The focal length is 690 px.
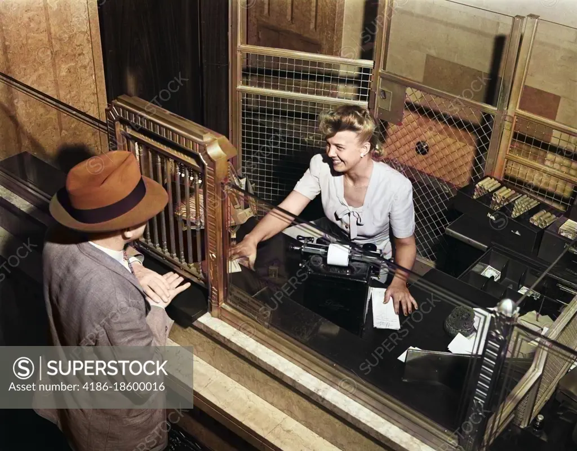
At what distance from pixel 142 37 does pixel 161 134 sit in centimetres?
224

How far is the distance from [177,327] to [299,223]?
0.89 m

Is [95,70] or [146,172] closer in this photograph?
[146,172]

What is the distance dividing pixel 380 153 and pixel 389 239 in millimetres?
487

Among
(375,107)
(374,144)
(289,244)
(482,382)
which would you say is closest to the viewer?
(482,382)

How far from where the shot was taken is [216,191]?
8.48 ft

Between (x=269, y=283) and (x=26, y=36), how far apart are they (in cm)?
267

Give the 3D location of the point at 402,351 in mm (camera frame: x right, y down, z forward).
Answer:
(437, 482, 2662)

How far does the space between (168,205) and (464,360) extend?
4.32 feet

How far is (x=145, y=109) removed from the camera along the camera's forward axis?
8.89 ft

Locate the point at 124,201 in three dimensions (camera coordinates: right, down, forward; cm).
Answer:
(-55, -8, 234)

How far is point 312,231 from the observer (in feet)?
8.14

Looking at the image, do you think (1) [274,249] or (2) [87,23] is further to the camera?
(2) [87,23]

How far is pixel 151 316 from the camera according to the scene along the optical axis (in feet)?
9.07

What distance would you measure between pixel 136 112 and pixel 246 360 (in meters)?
1.10

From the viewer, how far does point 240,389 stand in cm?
297

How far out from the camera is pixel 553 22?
3.95 meters

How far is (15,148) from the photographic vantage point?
409 cm

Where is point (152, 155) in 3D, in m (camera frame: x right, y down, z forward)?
(-0.55, -0.28, 2.82)

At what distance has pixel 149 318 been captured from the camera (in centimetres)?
275

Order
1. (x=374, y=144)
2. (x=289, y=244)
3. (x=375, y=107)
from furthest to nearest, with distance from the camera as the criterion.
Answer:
(x=375, y=107), (x=374, y=144), (x=289, y=244)

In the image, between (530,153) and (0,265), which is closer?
(0,265)

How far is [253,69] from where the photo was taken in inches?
223
